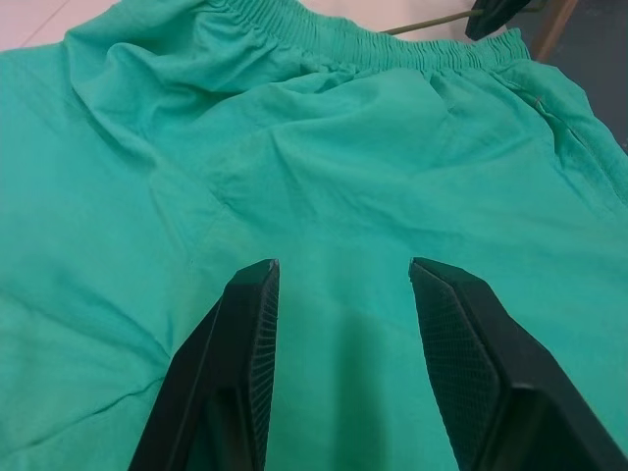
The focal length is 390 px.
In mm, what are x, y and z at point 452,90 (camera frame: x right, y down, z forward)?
(82, -87, 227)

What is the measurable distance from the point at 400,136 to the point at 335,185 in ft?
0.153

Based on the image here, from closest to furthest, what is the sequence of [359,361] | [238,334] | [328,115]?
1. [238,334]
2. [359,361]
3. [328,115]

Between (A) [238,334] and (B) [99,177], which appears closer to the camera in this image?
(A) [238,334]

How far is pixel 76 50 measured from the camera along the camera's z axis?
0.663 ft

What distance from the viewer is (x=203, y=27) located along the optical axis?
0.210 meters

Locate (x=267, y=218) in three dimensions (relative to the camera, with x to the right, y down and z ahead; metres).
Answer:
(-0.022, -0.009, 0.184)

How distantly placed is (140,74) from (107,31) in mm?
34

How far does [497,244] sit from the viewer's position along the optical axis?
0.177m

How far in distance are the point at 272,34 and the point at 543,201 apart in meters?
0.175

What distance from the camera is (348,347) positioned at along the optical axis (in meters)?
0.143

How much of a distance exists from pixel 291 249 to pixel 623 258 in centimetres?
15.5

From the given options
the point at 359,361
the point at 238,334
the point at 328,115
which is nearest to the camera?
the point at 238,334

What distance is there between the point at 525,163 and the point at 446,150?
4.7 centimetres

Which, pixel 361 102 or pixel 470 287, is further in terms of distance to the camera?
pixel 361 102

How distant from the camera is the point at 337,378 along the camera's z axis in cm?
13.7

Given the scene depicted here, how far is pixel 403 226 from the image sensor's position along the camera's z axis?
0.589 ft

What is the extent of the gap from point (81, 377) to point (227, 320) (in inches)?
3.45

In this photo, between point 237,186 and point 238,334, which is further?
point 237,186

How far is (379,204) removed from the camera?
18.1cm

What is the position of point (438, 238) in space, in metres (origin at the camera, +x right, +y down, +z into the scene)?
(0.056, 0.001, 0.175)

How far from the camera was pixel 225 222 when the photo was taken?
0.181 meters

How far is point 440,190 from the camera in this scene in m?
0.187
